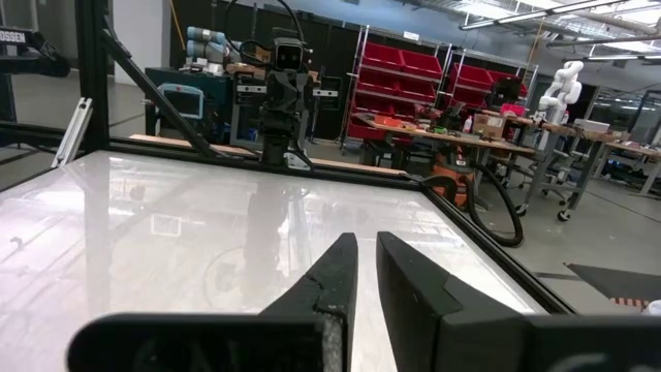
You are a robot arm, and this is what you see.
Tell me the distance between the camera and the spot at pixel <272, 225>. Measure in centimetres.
50.6
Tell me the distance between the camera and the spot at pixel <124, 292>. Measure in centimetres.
32.0
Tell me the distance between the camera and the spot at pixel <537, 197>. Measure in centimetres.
398.8
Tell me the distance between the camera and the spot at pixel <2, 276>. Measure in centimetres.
31.2
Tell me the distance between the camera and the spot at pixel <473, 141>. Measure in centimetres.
303.0
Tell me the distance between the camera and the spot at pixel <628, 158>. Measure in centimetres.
521.1
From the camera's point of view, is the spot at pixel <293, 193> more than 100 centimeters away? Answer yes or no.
No
